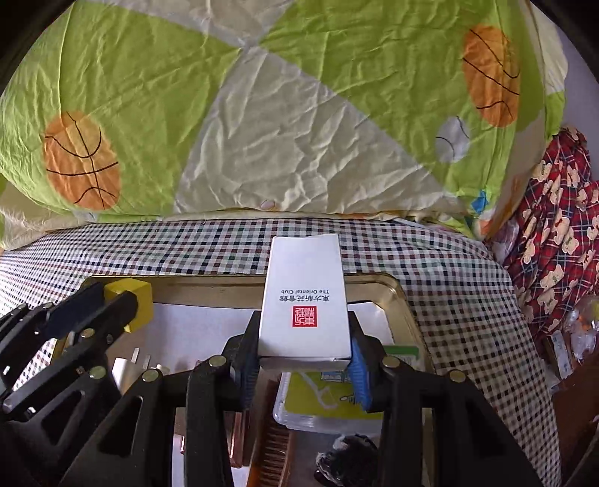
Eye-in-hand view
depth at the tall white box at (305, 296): 11.0 cm
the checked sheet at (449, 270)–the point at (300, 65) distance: 28.0 cm
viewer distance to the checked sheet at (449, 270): 24.0 cm
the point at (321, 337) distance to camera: 9.7 cm
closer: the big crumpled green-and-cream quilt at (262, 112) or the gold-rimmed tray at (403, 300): The gold-rimmed tray
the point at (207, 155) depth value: 21.5 cm
